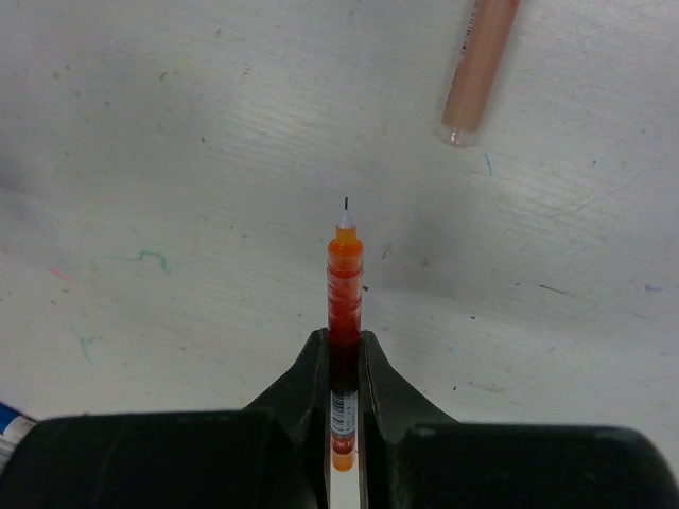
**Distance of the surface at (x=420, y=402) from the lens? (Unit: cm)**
8.6

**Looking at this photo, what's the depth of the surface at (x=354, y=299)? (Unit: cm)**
12.4

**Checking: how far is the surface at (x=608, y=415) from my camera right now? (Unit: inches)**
7.1

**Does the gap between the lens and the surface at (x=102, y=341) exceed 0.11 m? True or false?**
True

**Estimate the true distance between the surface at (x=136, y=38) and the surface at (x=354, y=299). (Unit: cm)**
11.5

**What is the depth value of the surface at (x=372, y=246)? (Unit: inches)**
6.4

